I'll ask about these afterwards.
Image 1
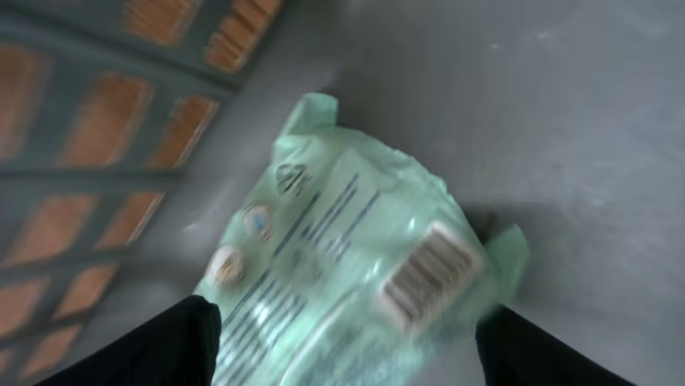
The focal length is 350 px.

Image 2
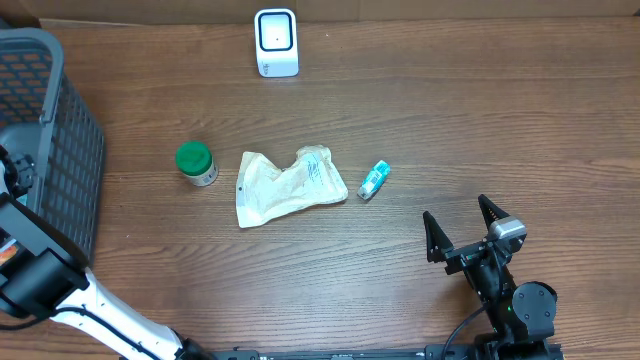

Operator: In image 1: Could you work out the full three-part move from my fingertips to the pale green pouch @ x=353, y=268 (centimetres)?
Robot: right 0.4 cm, up 1.2 cm, forward 0.6 cm
